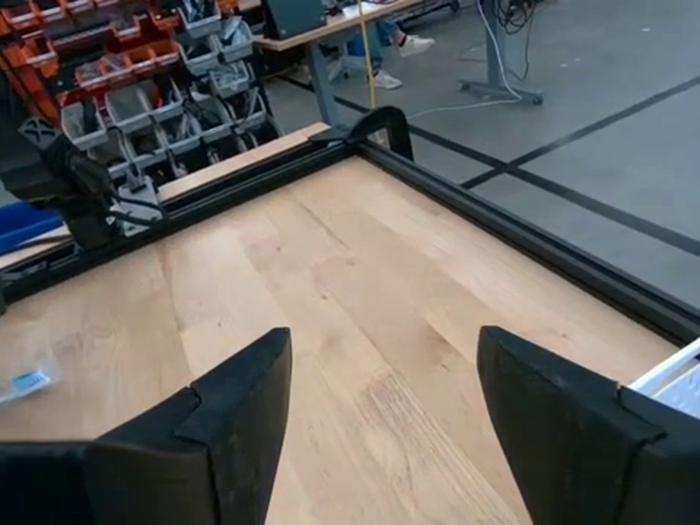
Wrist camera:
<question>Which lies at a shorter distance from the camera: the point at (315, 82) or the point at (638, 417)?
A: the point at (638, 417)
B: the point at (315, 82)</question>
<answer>A: the point at (638, 417)</answer>
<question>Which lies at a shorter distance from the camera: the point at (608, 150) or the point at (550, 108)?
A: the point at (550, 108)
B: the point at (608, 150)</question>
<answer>B: the point at (608, 150)</answer>
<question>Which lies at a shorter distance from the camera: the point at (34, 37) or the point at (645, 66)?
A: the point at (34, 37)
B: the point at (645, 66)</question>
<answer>A: the point at (34, 37)</answer>
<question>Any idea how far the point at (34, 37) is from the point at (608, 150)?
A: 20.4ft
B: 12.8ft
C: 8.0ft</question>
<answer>C: 8.0ft</answer>
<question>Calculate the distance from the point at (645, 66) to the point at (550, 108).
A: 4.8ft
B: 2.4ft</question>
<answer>B: 2.4ft</answer>
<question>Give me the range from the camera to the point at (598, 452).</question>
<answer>0.2ft</answer>
